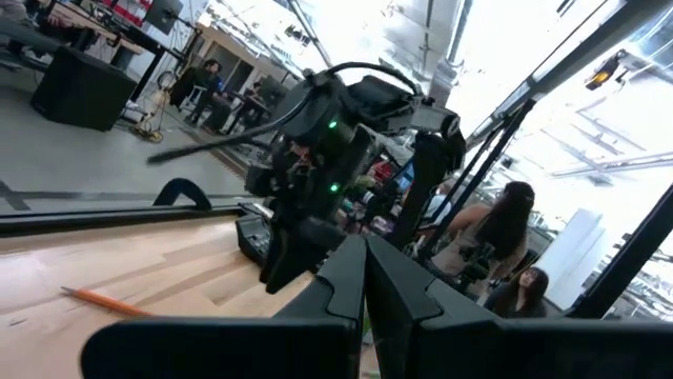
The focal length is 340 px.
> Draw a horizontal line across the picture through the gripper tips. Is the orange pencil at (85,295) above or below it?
below
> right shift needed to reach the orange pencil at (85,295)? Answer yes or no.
no
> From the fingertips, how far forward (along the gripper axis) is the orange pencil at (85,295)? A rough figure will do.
7 in
